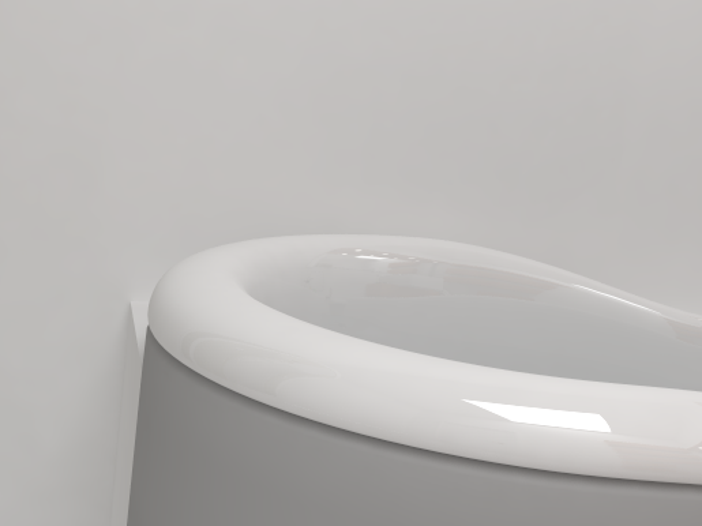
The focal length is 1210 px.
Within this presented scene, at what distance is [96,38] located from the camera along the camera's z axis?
78.4 inches

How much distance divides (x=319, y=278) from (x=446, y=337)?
275 mm

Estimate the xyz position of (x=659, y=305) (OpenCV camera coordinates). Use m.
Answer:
(0.53, 0.07, 2.07)

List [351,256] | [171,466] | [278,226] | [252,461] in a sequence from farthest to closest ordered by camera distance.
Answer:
[278,226], [351,256], [171,466], [252,461]

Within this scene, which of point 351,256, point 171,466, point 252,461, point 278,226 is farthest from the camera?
point 278,226

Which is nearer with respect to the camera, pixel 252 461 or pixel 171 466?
pixel 252 461

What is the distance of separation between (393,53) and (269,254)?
19.5 inches

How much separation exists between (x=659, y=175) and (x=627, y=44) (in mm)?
255

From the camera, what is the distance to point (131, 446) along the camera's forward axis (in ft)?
5.83

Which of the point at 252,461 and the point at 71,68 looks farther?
the point at 71,68

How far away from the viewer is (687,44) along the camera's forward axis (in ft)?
7.29

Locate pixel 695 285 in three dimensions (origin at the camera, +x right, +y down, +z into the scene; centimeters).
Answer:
(66, 4, 232)

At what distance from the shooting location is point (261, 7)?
2.04m

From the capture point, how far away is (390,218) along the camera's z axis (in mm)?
2163

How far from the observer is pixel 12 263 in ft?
6.68

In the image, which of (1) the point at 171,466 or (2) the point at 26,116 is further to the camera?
(2) the point at 26,116

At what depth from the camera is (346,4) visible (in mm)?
2069

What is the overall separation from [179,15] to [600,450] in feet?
3.78

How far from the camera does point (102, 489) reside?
7.06ft

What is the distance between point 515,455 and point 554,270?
935 mm

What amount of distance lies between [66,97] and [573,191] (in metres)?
0.93

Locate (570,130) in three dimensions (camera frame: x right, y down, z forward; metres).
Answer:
(0.40, -0.24, 2.20)

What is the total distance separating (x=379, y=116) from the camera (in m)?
2.12
